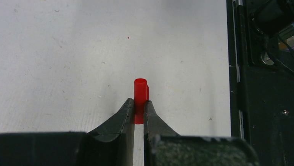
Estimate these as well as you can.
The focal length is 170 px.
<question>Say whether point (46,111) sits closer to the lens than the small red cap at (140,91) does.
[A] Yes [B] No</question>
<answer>[B] No</answer>
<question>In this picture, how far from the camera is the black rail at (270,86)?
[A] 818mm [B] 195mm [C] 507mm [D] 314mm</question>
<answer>[D] 314mm</answer>
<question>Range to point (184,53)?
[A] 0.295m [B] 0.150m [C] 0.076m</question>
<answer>[A] 0.295m</answer>
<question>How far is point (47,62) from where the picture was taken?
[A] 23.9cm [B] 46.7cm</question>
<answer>[A] 23.9cm</answer>
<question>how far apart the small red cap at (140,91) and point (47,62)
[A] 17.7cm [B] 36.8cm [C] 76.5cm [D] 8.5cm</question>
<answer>[A] 17.7cm</answer>
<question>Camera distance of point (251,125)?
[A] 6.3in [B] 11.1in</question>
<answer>[B] 11.1in</answer>
